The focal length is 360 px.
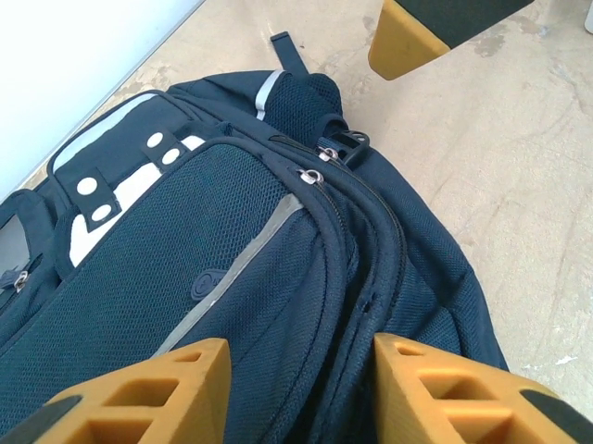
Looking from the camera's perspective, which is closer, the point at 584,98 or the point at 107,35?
the point at 584,98

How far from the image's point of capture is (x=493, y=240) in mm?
255

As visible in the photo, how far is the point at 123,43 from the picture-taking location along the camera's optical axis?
1.934 feet

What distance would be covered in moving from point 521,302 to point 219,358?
0.219 metres

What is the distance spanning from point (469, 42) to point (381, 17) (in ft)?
0.933

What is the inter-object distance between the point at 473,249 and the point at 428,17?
0.542 feet

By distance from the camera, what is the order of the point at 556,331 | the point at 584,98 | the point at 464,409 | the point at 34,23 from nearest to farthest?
1. the point at 464,409
2. the point at 556,331
3. the point at 584,98
4. the point at 34,23

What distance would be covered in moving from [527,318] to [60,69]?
63.1 centimetres

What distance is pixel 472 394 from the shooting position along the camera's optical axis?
6.9 centimetres

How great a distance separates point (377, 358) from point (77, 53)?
62.8 cm

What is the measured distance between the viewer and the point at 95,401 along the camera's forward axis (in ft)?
0.204

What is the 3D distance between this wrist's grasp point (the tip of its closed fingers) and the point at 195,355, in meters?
0.027

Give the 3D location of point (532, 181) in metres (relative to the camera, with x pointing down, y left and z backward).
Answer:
(-0.029, -0.182, -0.272)

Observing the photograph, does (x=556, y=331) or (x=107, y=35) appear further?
(x=107, y=35)

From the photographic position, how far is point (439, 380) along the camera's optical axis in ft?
0.235

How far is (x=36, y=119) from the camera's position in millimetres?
507

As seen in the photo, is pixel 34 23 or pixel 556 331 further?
pixel 34 23

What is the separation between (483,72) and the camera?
35.0cm

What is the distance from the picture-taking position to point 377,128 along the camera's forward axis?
344 mm

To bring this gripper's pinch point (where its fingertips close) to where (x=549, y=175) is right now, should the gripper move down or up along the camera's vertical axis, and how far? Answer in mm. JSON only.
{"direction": "up", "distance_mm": 68}

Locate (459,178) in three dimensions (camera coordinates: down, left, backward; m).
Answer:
(-0.033, -0.134, -0.290)

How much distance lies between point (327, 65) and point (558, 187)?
27.2 cm

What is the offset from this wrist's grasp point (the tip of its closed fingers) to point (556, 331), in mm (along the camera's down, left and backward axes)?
(33, -157, -120)

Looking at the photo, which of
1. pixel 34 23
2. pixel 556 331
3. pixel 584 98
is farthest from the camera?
pixel 34 23

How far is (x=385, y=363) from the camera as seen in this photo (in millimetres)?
76

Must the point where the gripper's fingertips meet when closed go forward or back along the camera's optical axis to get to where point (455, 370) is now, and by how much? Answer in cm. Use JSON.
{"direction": "back", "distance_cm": 2.3}

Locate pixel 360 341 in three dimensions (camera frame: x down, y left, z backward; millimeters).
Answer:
(31, -17, -92)
